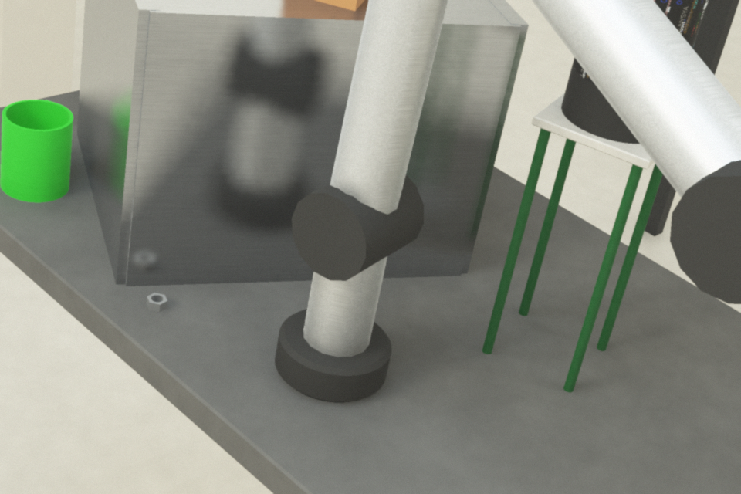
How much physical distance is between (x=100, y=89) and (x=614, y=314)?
0.520 m

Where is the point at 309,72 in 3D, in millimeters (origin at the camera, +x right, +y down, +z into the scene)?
(-51, -147, 1124)

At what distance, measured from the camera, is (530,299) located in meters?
1.246

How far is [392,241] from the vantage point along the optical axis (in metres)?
1.036

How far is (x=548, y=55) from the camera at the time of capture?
3977 mm

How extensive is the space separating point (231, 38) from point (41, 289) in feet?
5.111

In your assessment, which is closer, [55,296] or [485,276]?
[55,296]

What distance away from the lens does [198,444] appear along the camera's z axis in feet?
7.331

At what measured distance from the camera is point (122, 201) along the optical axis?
114.4 centimetres

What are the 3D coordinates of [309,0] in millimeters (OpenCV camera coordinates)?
(-52, -210, 1130)

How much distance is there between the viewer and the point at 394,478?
1029 millimetres

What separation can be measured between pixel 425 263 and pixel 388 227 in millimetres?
254

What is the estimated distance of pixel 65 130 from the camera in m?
1.259

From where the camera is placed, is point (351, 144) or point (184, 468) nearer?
point (351, 144)

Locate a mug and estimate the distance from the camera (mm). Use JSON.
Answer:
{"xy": [35, 151], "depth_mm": 1251}

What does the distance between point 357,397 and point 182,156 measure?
9.97 inches

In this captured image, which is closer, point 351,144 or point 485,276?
point 351,144

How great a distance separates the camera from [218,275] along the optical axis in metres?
1.210
